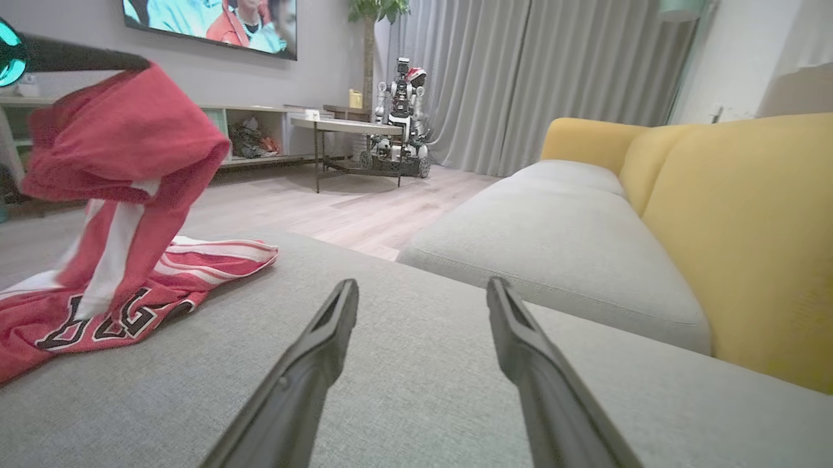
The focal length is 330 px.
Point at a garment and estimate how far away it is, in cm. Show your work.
Location: (183, 17)
Edge pixels: (149, 18), (216, 18)
Apparent span = 216 - 149 = 67 px
Real span ~ 36.8 cm
Distance = focal length * real span / apparent span = 330 * 36.8 / 67 = 181.3 cm
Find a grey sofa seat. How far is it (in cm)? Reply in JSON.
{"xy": [125, 407], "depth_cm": 20.8}
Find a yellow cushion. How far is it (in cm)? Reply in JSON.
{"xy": [738, 212], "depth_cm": 56.4}
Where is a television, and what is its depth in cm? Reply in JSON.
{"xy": [250, 25], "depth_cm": 214.0}
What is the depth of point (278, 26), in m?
2.339
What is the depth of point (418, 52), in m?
3.633
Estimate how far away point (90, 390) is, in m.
0.217
